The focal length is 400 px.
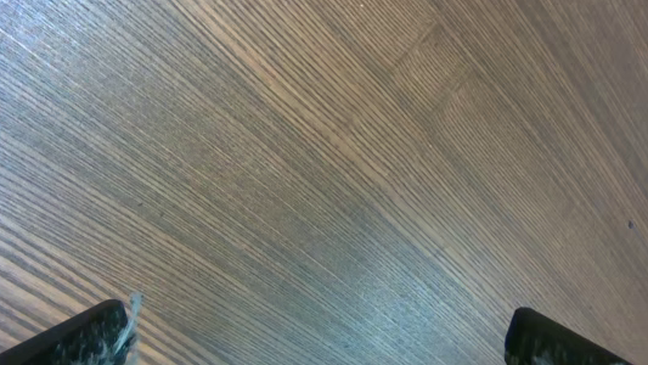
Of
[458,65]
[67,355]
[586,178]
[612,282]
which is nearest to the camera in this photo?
[67,355]

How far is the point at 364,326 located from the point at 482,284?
0.292 feet

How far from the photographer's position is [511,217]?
10.48 inches

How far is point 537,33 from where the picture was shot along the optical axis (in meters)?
0.248

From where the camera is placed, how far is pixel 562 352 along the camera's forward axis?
0.075 meters

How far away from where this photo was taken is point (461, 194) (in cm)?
25.0

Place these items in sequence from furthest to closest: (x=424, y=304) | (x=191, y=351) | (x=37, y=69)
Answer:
(x=424, y=304)
(x=191, y=351)
(x=37, y=69)

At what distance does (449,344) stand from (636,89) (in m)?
0.229

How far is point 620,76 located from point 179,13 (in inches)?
11.52

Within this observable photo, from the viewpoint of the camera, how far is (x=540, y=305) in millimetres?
290

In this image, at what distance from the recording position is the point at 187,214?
7.76 inches

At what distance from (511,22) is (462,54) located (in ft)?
0.131

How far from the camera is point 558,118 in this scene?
0.265 m

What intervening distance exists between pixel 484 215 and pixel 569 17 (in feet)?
0.457

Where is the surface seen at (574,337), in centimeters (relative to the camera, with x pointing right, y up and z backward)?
(4.8, -3.0, -7.5)

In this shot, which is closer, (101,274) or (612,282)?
(101,274)

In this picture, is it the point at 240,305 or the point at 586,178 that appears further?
the point at 586,178

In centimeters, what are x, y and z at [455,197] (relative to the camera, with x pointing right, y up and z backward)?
(8.3, -1.0, -24.8)

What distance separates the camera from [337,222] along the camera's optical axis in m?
0.225

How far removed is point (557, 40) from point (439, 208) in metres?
0.134

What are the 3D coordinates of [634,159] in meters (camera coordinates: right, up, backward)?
(0.235, 0.017, -0.296)

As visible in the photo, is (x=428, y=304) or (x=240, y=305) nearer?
(x=240, y=305)

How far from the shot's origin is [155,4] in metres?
0.177
